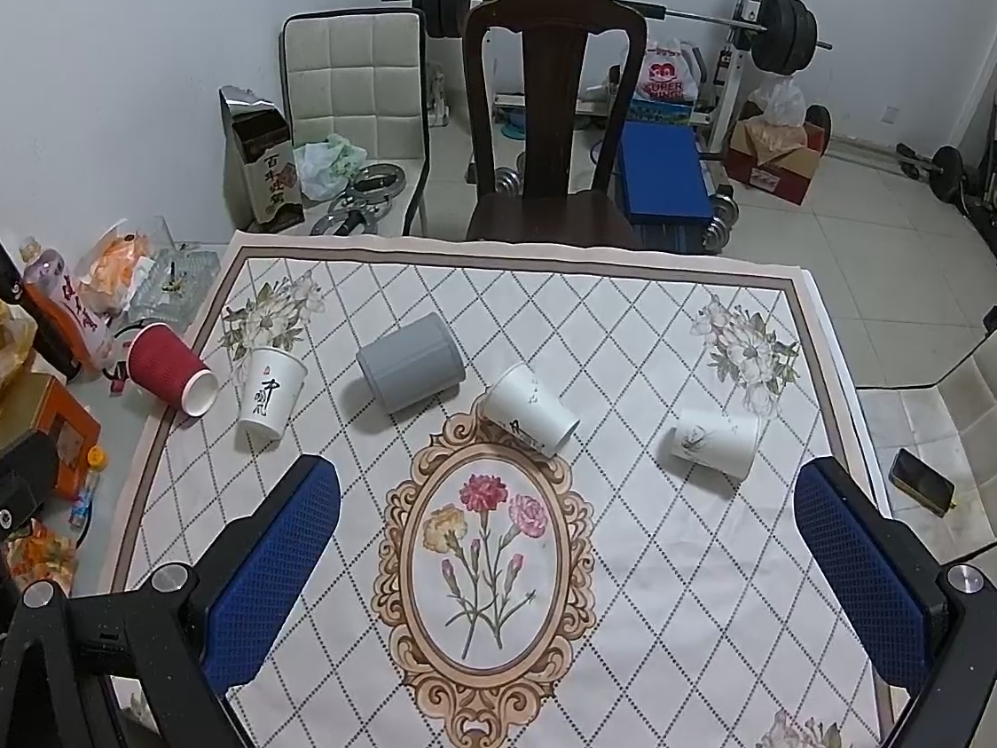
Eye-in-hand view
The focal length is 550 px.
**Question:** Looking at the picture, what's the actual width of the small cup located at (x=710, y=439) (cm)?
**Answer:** approximately 5.6cm

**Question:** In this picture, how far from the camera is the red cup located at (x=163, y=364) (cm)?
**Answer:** approximately 51.5cm

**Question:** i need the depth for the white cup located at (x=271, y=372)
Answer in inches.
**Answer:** approximately 21.2in

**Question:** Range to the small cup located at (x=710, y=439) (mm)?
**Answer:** approximately 543mm

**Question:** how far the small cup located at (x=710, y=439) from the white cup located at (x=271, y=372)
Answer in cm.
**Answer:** approximately 47.9cm

